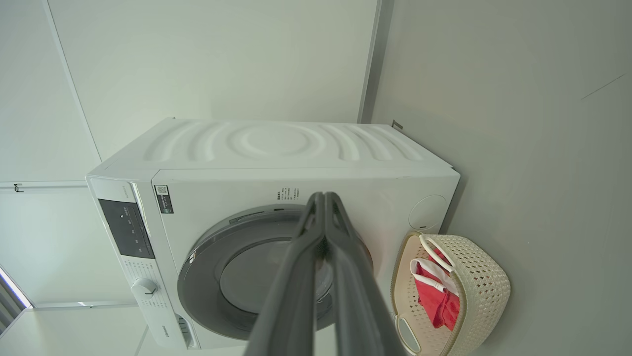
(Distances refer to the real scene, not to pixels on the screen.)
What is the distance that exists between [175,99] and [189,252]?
0.74 m

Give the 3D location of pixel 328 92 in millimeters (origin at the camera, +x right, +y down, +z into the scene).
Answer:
(58, -457, 1047)

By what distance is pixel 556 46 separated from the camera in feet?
1.27

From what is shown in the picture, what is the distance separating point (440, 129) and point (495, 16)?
0.28 metres

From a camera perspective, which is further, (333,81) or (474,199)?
(333,81)

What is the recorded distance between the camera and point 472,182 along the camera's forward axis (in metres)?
0.58

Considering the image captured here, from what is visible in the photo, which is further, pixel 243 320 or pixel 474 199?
pixel 243 320

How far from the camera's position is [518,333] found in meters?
0.45

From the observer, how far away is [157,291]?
2.052ft

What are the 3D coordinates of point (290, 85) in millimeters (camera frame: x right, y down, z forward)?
(-106, -479, 1025)

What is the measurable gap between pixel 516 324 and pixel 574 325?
10.8cm

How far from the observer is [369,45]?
3.178ft

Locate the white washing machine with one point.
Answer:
(277,148)

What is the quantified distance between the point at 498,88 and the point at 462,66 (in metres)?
0.16

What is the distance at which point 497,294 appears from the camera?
0.45m

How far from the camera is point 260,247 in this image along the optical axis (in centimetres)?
60.7

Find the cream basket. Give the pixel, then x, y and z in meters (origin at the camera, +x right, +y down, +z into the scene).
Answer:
(486, 282), at (0.320, 0.155, 0.444)

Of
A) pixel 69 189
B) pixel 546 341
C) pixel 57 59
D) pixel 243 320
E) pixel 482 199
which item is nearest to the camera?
pixel 546 341

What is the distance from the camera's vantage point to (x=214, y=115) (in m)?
1.06
